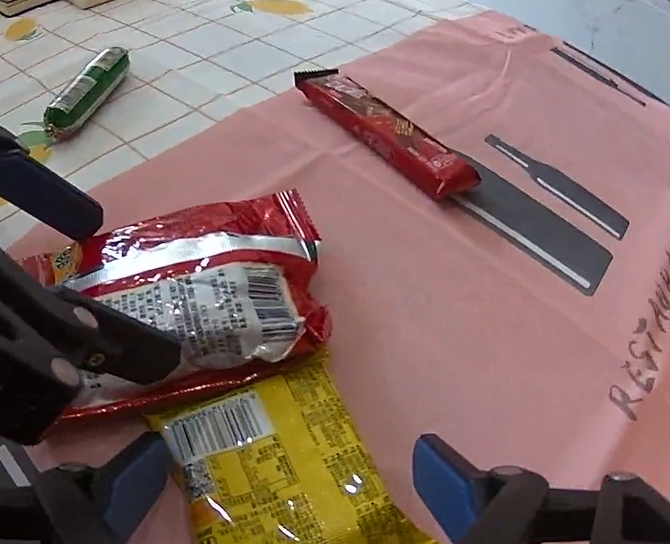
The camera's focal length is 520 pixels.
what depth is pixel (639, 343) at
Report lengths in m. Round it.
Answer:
0.22
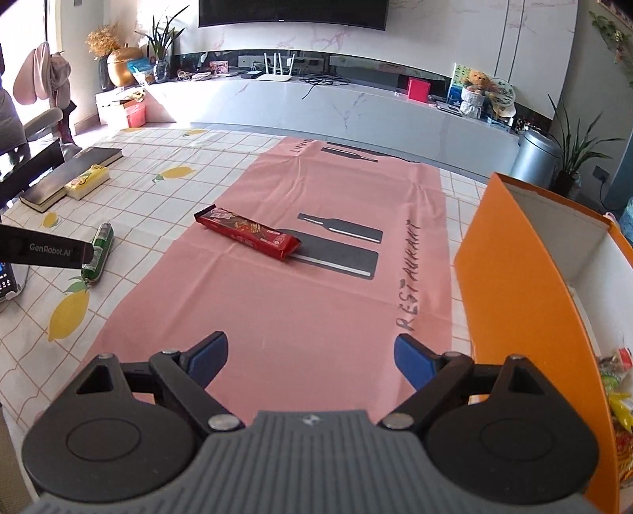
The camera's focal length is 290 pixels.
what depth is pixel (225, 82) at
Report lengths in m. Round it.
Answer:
1.51
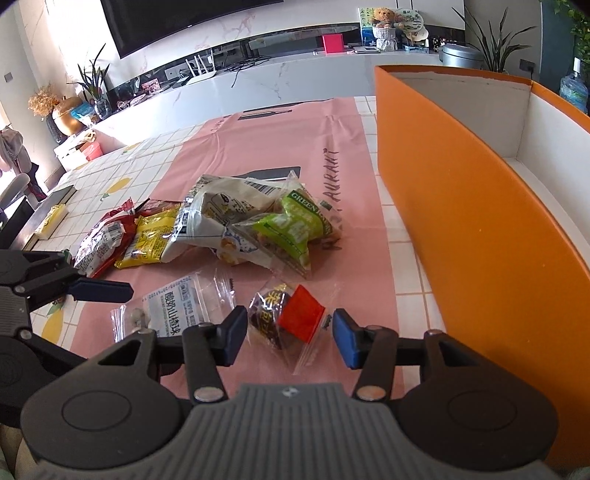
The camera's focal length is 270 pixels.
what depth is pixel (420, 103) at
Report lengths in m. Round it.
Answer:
0.14
